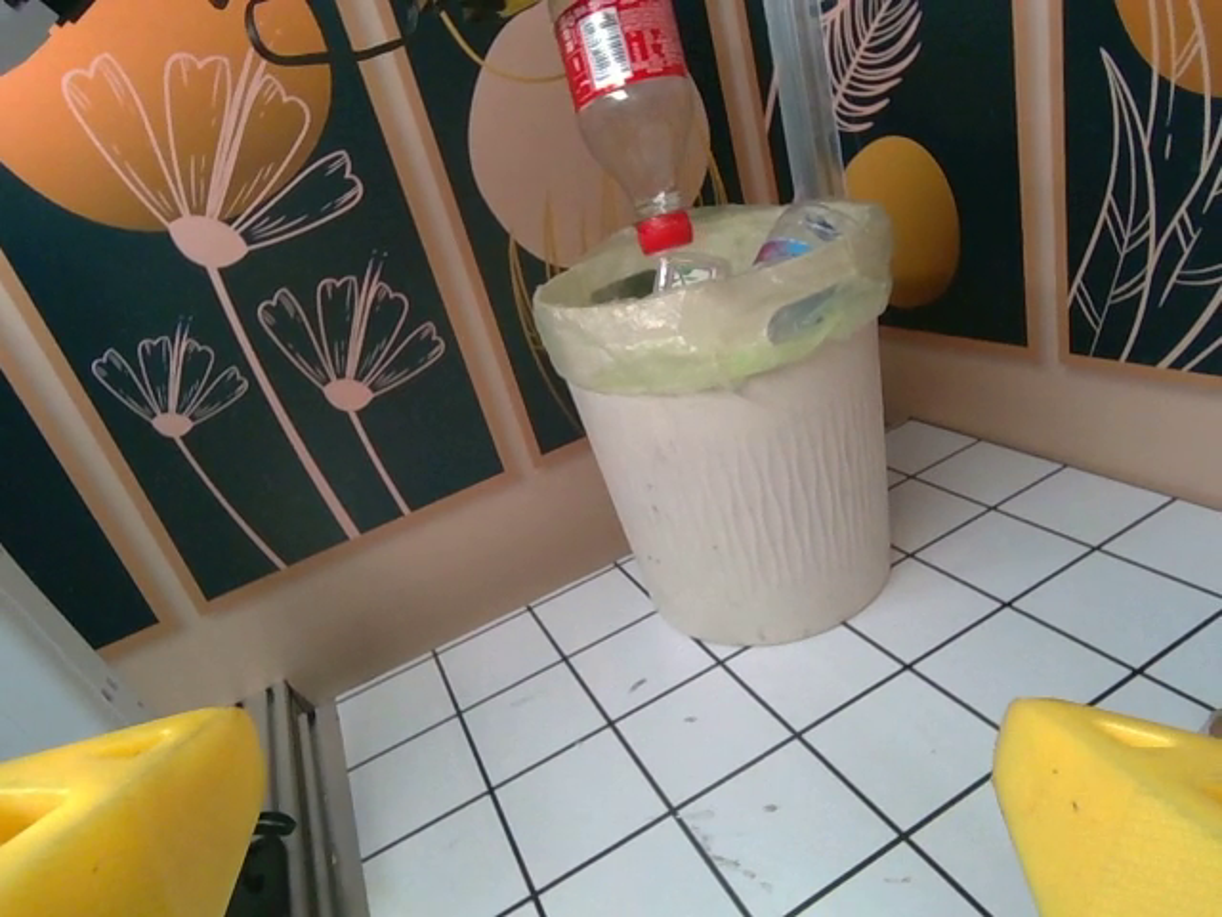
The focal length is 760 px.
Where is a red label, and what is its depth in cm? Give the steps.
Position in the image: (617, 42)
Opposite edges: (562, 59), (677, 29)
Apparent span = sqrt((677 - 562)^2 + (59 - 29)^2) = 119 px
Physical span: about 6.0 cm
Distance = focal length * physical span / apparent span = 760 * 6.0 / 119 = 38.3 cm
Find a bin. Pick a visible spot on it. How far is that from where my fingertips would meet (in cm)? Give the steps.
Where the fingertips would meet: pixel (627, 745), depth: about 9.3 cm
Bin: pixel (728, 396), depth: about 49.6 cm
Forward = object depth - fingertip depth = 49.6 - 9.3 = 40.3 cm
Right of the fingertips: about 7.5 cm
Down from the fingertips: about -8.0 cm
Total distance = sqrt(forward^2 + right^2 + down^2) = sqrt(40.3^2 + 7.5^2 + (-8.0)^2) = 41.8 cm
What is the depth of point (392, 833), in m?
0.54
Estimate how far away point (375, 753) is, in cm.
62.0
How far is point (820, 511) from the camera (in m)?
0.55
